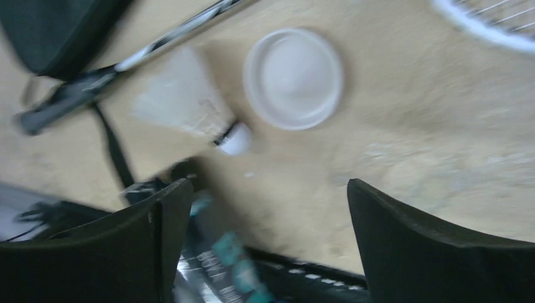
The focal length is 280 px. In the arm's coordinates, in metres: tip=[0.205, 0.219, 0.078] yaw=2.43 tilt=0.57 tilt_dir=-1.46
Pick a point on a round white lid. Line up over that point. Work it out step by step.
Round white lid: pixel (292, 69)
Spot straight below the gripper: (310, 133)
Gap right in the image ≈ -0.014 m
Gap up in the image ≈ 0.047 m
Image right, in the arm's axes = (cos(yaw), sin(yaw)) = (cos(2.43), sin(2.43)) = (-0.757, 0.653)
Image up, in the arm's axes = (-sin(yaw), cos(yaw)) = (-0.653, -0.757)
Move = gap right × image right + gap up × image up = -0.014 × (-0.757, 0.653) + 0.047 × (-0.653, -0.757) = (-0.020, -0.045) m
Target = tip + move = (0.205, 0.219) + (-0.020, -0.045) = (0.185, 0.174) m
Distance to move = √((-0.020)² + (-0.045)²) = 0.049 m
Lined up before the move (within 0.02 m)? 0.049 ≥ 0.02, so no
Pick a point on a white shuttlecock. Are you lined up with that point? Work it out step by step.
White shuttlecock: pixel (181, 104)
Spot straight below the gripper: (310, 133)
Gap right in the image ≈ -0.116 m
Gap up in the image ≈ 0.008 m
Image right, in the arm's axes = (cos(yaw), sin(yaw)) = (cos(2.43), sin(2.43)) = (-0.757, 0.653)
Image up, in the arm's axes = (-sin(yaw), cos(yaw)) = (-0.653, -0.757)
Move = gap right × image right + gap up × image up = -0.116 × (-0.757, 0.653) + 0.008 × (-0.653, -0.757) = (0.083, -0.082) m
Target = tip + move = (0.205, 0.219) + (0.083, -0.082) = (0.288, 0.137) m
Distance to move = √(0.083² + (-0.082)²) = 0.117 m
Lined up (within 0.02 m)? 0.117 ≥ 0.02, so no
